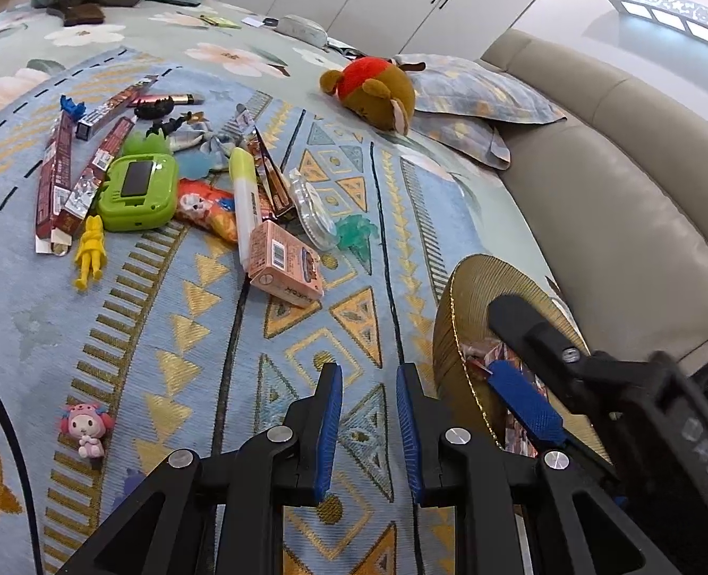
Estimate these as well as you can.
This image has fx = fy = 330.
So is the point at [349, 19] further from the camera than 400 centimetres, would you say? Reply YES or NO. NO
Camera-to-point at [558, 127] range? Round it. roughly 73 centimetres
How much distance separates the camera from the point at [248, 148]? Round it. roughly 30 centimetres
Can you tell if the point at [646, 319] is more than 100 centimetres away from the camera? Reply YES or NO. NO
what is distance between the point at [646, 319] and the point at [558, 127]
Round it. roughly 61 centimetres
